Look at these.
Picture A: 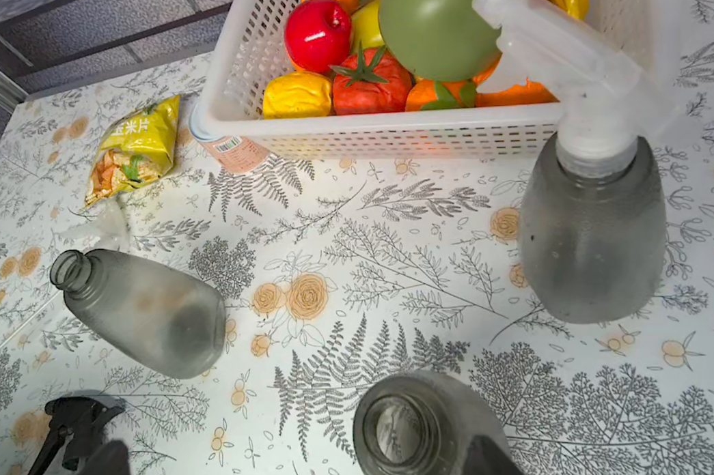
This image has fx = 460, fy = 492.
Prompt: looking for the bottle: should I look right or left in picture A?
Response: Left

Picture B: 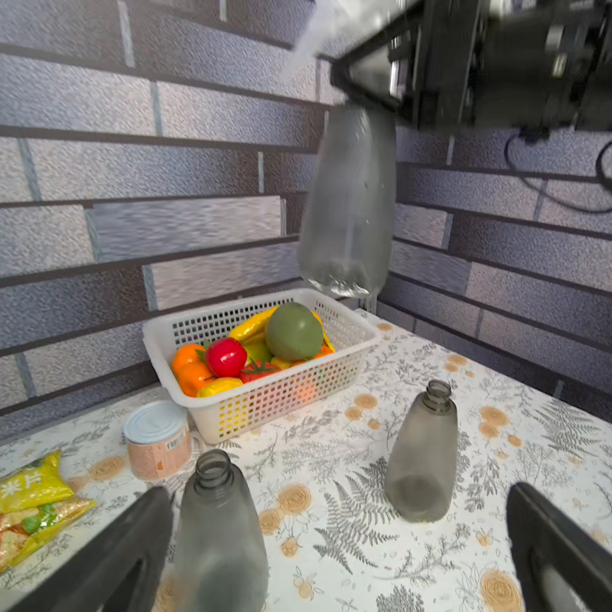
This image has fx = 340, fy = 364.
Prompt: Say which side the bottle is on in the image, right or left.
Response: Right

